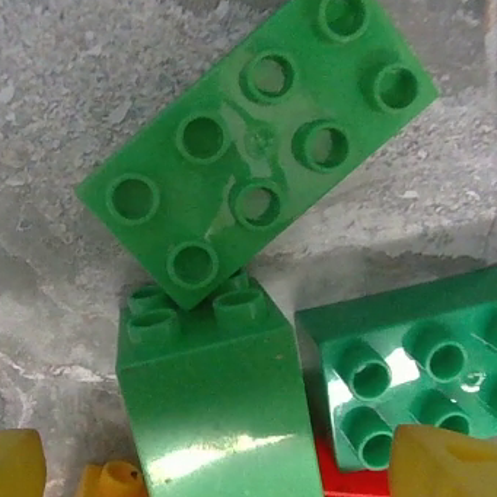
Prompt: Measuring each object's horizontal distance from the right edge of the image, which is closer, the small green brick seen at column 210, row 381 or the green lego seen at column 324, row 82?
Response: the green lego

Prompt: Pulling the green lego seen at column 324, row 82 to centre it in the picture: is the trailing edge its left or right side?
Response: right

